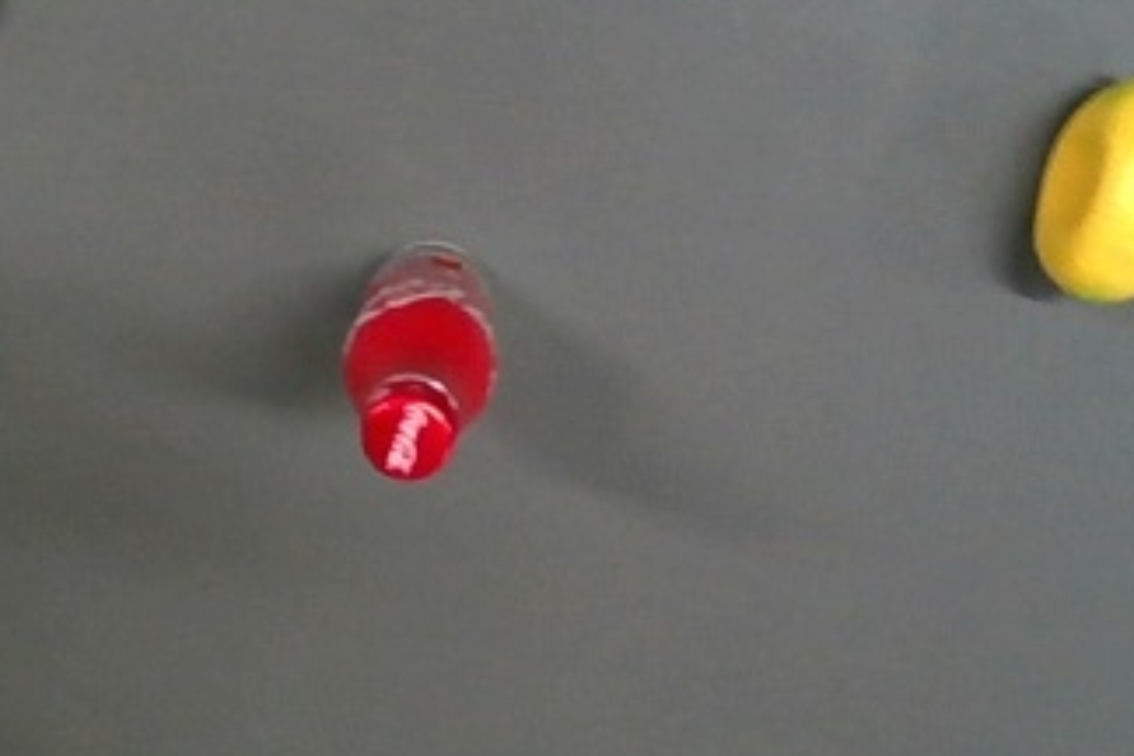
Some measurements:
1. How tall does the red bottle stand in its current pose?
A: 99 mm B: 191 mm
B
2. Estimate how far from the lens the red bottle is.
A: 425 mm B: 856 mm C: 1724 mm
A
